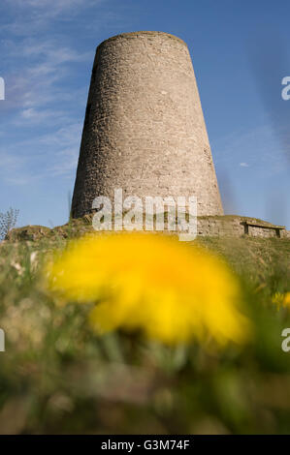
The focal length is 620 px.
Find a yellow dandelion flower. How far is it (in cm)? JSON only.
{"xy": [151, 287], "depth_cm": 12.1}
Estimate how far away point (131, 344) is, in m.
0.121
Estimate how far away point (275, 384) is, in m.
0.120
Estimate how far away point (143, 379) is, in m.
0.119
